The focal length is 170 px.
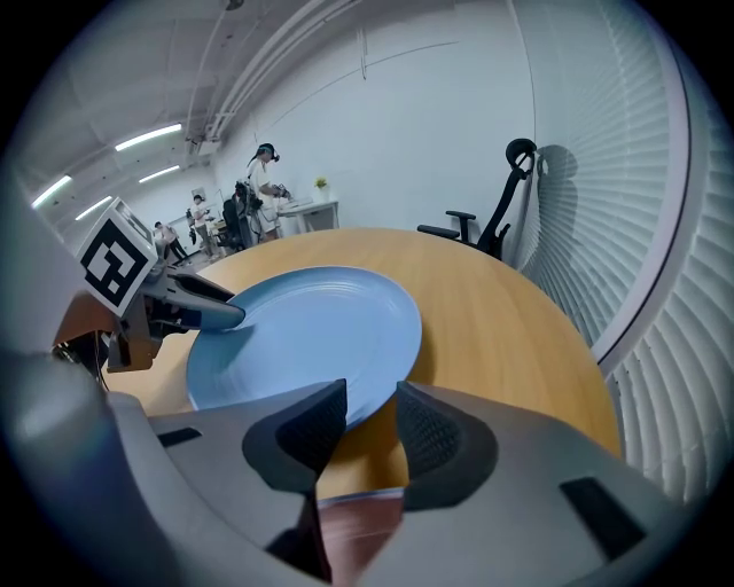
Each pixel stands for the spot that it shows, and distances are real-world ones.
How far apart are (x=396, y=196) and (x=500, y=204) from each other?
107.9cm

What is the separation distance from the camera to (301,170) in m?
1.984

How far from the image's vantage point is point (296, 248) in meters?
0.514

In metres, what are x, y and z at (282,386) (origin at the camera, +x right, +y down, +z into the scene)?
(-0.077, 0.081, 0.140)

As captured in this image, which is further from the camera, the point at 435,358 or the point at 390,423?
the point at 435,358

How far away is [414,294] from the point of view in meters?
0.265

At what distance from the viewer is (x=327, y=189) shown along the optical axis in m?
1.922

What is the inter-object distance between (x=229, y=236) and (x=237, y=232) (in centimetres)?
29.6

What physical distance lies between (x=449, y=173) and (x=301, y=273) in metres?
1.544

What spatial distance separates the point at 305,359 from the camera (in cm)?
15.7

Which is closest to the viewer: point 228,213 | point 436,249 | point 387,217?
point 436,249

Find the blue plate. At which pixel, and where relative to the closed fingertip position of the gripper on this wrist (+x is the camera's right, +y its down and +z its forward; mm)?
(304,334), offset (-61, -14, 73)

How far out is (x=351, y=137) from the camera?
1424mm

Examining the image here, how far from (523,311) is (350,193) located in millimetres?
2041

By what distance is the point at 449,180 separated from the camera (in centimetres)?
118.3

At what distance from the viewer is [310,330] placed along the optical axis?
182 millimetres

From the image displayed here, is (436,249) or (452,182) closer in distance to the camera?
(436,249)

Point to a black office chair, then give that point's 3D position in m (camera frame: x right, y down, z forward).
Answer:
(500, 211), at (0.665, -0.433, 0.689)

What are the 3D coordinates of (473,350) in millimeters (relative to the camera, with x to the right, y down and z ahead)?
(117, 58, 171)
